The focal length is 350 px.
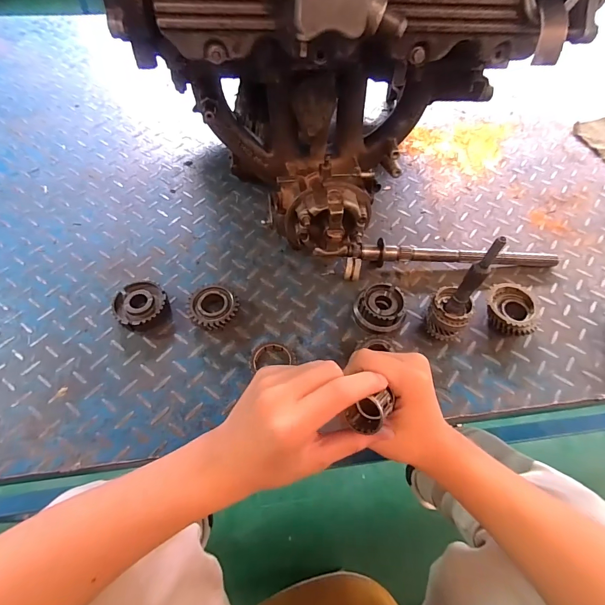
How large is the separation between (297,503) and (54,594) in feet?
2.759

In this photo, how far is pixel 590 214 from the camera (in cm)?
59.8

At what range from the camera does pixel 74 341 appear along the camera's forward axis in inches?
18.08

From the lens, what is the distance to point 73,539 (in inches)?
9.82

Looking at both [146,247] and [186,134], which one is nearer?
[146,247]

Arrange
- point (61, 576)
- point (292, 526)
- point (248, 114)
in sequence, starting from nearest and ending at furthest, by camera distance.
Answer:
point (61, 576) → point (248, 114) → point (292, 526)

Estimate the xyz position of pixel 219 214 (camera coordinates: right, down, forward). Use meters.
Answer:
(-0.138, -0.145, 0.583)

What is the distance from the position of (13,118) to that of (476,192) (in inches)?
35.32

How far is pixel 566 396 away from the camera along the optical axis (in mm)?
438

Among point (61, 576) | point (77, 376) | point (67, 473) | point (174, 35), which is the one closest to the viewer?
point (61, 576)

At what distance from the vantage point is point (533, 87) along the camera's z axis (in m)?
0.790

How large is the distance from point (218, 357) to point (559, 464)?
115.2 cm

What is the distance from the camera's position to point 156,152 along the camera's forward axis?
66.1 centimetres

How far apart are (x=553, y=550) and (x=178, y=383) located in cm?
38.9

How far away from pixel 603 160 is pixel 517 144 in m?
0.153

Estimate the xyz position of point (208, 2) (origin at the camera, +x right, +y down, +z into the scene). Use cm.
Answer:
(-7.4, -23.7, 27.8)

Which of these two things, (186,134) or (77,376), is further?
(186,134)

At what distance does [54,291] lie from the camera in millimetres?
497

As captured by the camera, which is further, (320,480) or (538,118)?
(320,480)

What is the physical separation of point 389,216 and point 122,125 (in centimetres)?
55.3

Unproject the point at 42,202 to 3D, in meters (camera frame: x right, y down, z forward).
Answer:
(-0.437, -0.168, 0.590)

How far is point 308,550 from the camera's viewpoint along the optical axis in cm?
90.6

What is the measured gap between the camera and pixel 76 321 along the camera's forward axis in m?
0.474
